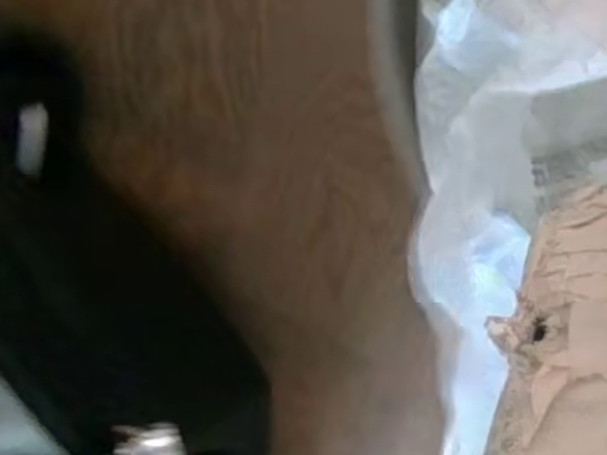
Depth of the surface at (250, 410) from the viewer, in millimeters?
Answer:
Approximately 643mm
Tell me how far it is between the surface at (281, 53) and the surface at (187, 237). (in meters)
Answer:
Approximately 0.162m
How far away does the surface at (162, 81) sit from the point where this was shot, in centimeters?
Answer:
Approximately 70.2cm
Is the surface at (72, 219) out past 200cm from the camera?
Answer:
No
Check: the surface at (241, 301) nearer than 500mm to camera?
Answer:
No
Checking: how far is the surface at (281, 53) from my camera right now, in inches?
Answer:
Approximately 25.5in
